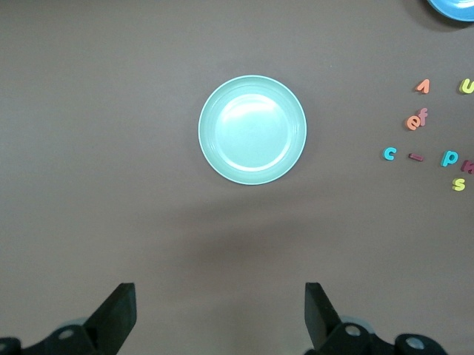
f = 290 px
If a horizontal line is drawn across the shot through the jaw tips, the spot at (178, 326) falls below it.
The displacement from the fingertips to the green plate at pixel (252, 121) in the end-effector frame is 3.5 cm right, 14.0 cm up and 38.6 cm forward.
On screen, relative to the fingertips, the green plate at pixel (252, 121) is higher.
